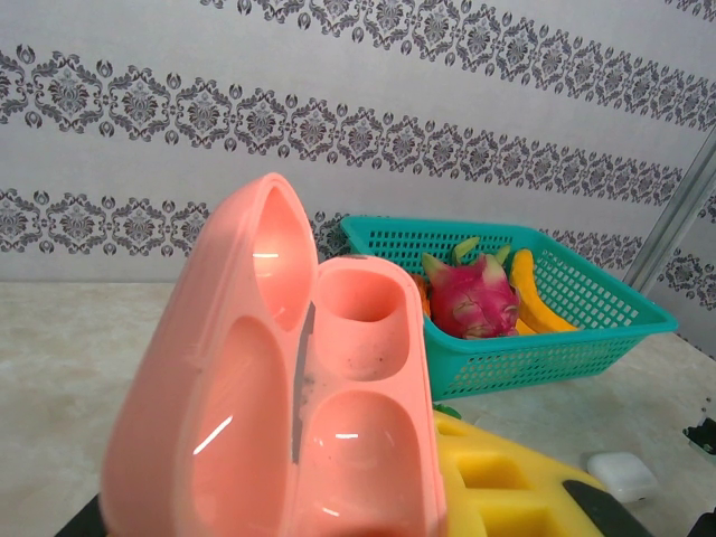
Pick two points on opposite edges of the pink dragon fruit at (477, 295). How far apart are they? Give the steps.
Actual size ≈ 9.7 cm
Opposite edges: (431, 295), (517, 295)
Size in pixels = 517 − 431 = 86 px
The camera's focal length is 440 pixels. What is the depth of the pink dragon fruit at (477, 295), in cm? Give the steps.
Depth = focal length × actual size / size in pixels = 440 × 9.7 / 86 = 49.6 cm
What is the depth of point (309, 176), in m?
0.529
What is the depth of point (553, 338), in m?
0.410
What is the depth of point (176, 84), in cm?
43.1
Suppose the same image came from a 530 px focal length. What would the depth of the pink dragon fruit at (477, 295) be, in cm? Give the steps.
Depth = focal length × actual size / size in pixels = 530 × 9.7 / 86 = 59.8 cm
